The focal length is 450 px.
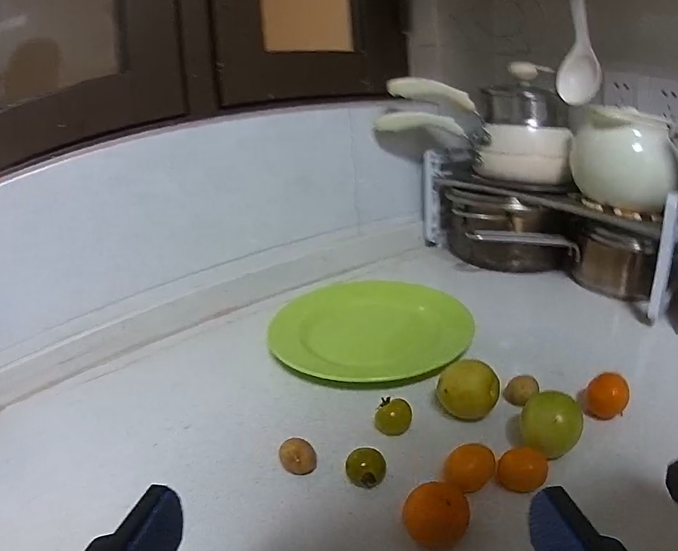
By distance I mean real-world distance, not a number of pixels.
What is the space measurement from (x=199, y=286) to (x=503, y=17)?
2.129 ft

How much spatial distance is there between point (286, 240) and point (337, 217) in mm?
92

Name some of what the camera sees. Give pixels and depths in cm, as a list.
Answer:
- green plate (371, 331): 49.6 cm
- counter (143, 454): 33.6 cm

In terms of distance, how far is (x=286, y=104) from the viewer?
0.645 meters

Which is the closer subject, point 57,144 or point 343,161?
point 57,144

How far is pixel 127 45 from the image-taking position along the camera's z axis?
1.598ft

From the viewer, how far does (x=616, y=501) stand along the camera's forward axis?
0.240 metres

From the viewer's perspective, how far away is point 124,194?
48.2 cm

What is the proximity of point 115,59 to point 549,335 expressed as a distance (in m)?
0.649

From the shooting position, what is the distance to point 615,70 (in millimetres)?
578

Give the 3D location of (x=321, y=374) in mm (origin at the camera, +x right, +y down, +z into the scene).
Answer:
(-16, 90, 397)

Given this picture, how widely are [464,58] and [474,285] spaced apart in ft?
1.374

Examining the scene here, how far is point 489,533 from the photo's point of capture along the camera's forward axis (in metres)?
0.237

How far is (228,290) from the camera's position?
1.907 feet

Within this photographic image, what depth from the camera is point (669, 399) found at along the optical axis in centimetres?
33.5

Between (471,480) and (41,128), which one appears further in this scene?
(41,128)

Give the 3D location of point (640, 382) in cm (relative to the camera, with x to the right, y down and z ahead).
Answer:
(30.6, 9.4, 36.5)

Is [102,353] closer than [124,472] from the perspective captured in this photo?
No
